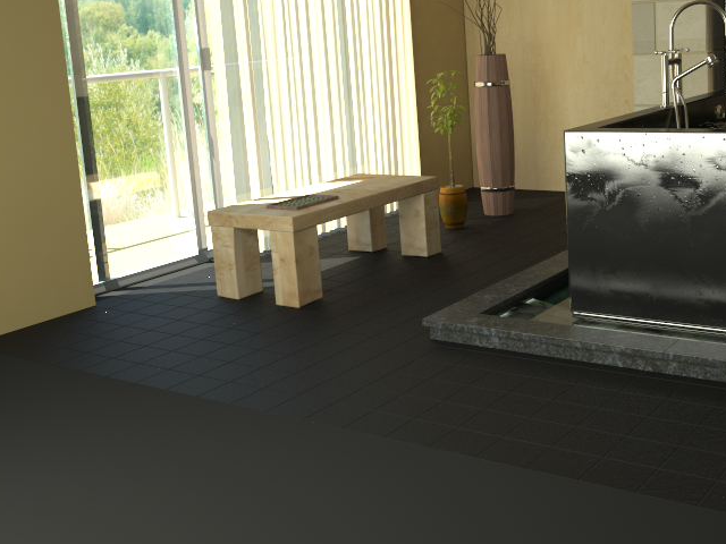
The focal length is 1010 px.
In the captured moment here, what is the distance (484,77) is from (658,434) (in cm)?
349

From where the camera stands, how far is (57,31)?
442cm

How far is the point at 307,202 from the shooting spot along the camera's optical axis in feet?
15.1

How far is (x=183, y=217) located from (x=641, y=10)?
9.58ft

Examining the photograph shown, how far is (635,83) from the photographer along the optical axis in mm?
5932

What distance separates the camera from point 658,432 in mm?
2816

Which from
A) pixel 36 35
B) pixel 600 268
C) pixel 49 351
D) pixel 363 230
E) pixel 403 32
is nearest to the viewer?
pixel 600 268

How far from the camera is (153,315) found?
4.48 metres

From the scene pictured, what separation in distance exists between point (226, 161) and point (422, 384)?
7.49ft

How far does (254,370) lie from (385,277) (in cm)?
131

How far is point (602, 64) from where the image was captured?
6.37m

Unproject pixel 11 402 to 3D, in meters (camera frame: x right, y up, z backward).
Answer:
(-1.18, -0.44, -3.53)

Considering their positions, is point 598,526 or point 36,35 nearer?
point 598,526

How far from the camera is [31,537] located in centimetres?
257

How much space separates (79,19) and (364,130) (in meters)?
1.96

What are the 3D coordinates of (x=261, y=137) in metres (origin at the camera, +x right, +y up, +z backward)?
(-0.54, 0.72, -5.42)

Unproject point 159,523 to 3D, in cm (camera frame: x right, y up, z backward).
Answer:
(-50, -62, -258)

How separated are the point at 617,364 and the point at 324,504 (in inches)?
49.3

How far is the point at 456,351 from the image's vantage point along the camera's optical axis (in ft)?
12.0

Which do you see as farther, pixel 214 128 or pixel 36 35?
pixel 214 128

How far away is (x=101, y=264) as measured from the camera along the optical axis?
16.2 ft

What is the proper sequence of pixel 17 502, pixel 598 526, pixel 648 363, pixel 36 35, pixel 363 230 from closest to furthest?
pixel 598 526, pixel 17 502, pixel 648 363, pixel 36 35, pixel 363 230

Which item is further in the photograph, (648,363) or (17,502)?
(648,363)
